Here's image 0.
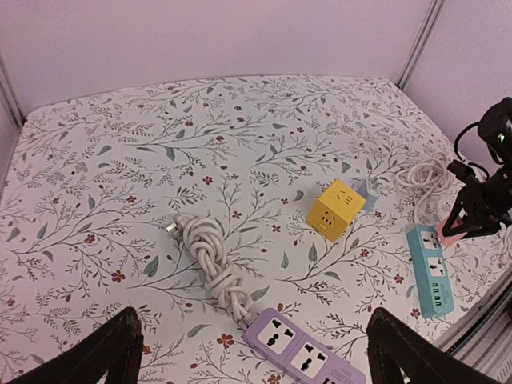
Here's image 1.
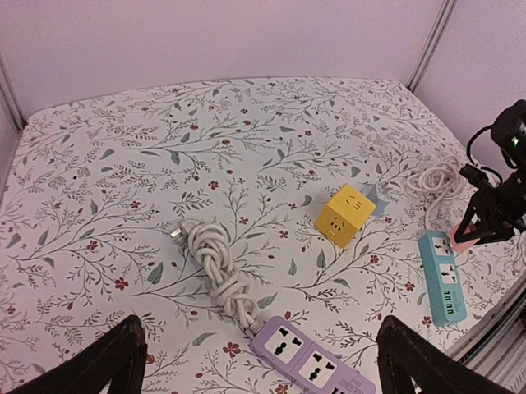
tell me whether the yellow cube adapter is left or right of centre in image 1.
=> Right.
